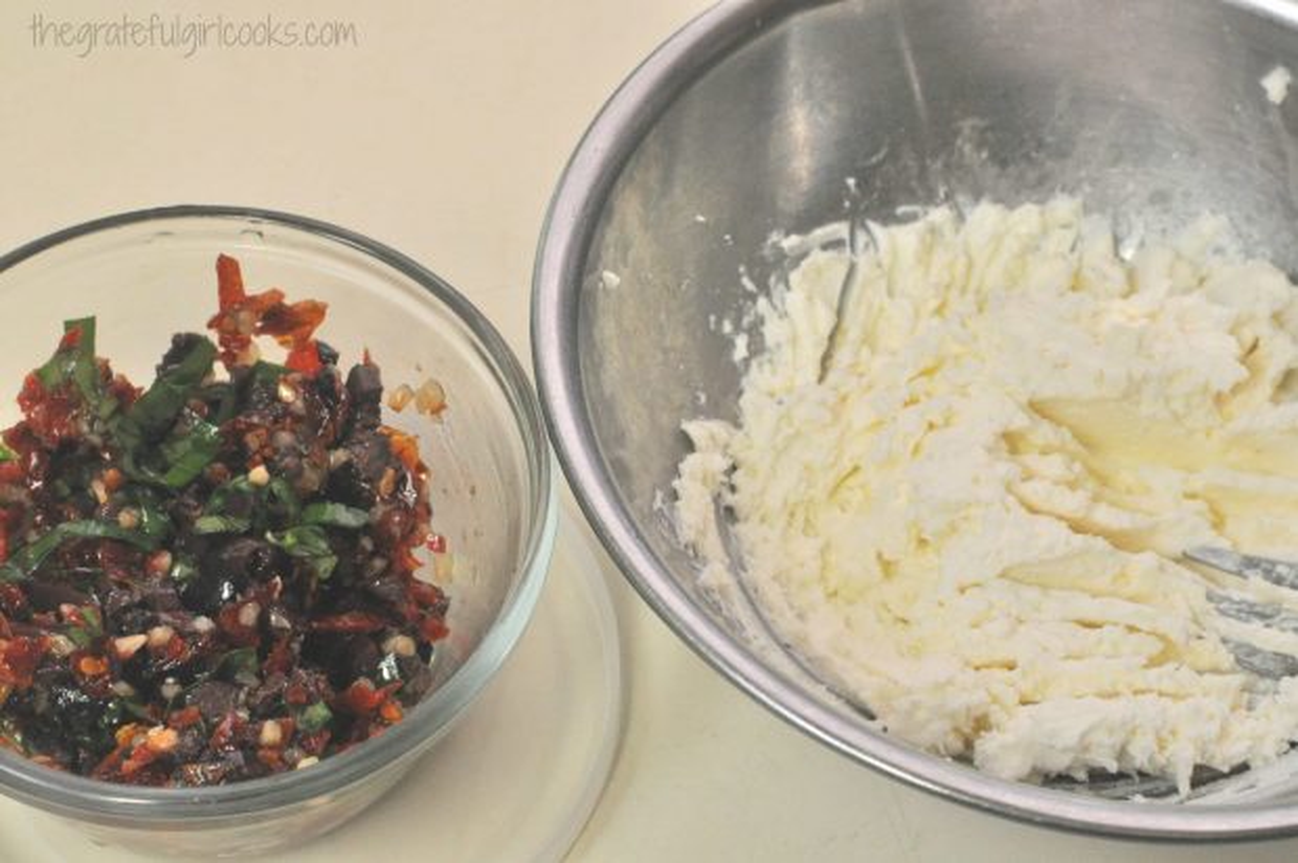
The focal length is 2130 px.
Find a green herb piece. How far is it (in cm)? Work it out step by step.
Position in the image: (168, 394)
Endpoints: (128, 440), (212, 344)
Size in pixels = sqrt((212 - 128)^2 + (440 - 344)^2) = 128 px
Real size: about 2.5 cm
Depth = focal length * real size / size in pixels = 2130 * 2.5 / 128 = 41.6 cm
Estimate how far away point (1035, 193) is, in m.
0.506
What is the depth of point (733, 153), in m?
0.480
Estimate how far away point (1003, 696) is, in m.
0.419
